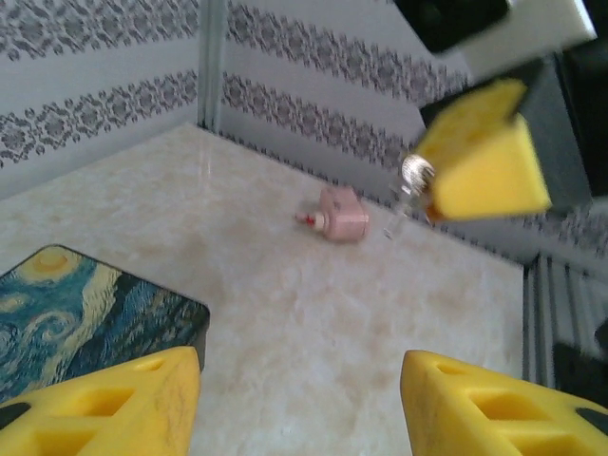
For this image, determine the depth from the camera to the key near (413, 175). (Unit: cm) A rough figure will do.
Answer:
I'd estimate 13 cm.
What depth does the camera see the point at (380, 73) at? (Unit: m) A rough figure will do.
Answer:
0.65 m.
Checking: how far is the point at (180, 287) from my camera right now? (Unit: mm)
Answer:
Somewhere near 455 mm.
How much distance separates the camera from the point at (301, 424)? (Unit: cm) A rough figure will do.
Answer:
Maybe 35 cm.
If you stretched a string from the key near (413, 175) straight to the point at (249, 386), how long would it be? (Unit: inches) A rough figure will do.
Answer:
Somewhere around 12 in.
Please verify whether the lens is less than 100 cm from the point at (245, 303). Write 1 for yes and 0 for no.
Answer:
1
